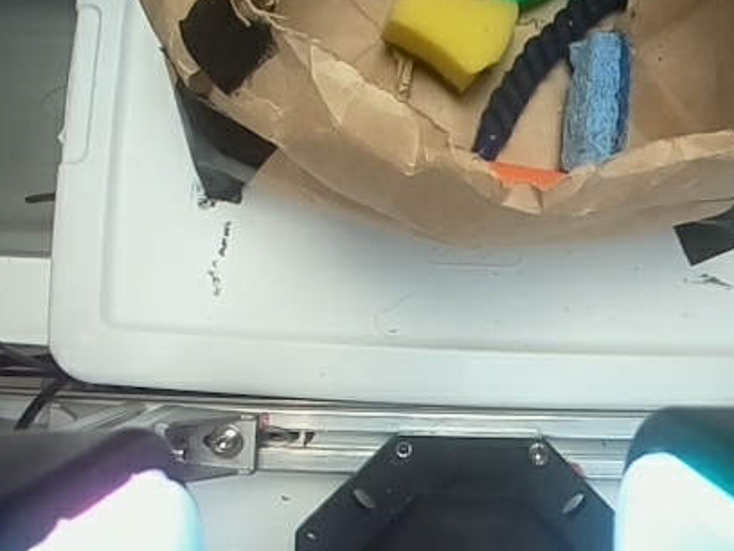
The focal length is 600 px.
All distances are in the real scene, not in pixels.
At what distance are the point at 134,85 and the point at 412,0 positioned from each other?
5.75 inches

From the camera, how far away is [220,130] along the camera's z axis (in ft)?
0.713

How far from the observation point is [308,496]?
0.955 ft

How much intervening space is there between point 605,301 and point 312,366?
14.4 cm

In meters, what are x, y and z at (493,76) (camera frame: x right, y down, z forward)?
(0.062, -0.097, 0.285)

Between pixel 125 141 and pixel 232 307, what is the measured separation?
0.100m

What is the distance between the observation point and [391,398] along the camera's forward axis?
283mm

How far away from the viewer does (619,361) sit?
27.8cm

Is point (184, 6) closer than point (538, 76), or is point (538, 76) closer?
point (184, 6)

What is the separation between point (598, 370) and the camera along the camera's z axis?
0.278 metres

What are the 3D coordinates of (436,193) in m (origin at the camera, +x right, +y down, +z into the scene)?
(0.019, -0.023, 0.166)

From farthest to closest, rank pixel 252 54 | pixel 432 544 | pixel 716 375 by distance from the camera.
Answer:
pixel 716 375
pixel 432 544
pixel 252 54

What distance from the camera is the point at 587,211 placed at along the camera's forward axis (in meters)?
0.161

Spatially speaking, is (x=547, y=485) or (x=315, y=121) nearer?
(x=315, y=121)

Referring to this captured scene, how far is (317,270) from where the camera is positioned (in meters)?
0.288

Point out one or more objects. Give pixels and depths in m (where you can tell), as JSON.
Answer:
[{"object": "paper bag", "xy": [430, 184], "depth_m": 0.165}, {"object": "yellow sponge", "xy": [452, 27], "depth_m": 0.256}, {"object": "rope", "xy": [546, 47]}, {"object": "white table", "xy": [452, 314], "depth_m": 0.283}]

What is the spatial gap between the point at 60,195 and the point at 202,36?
0.166 m

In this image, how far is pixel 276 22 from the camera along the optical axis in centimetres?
16.1
